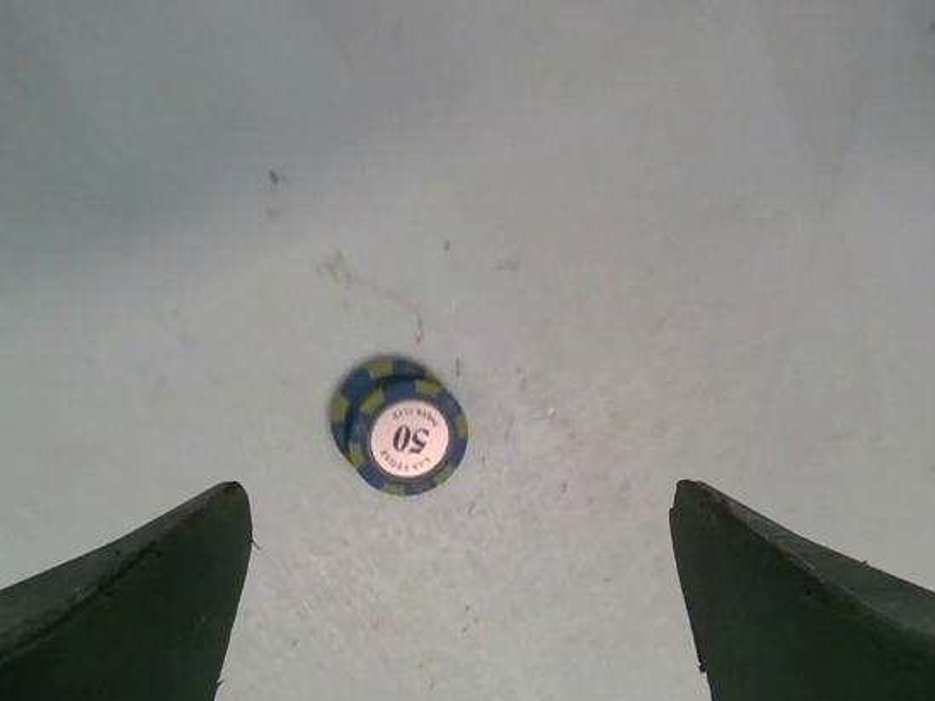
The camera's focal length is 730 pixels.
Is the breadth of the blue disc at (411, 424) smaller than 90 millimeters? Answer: Yes.
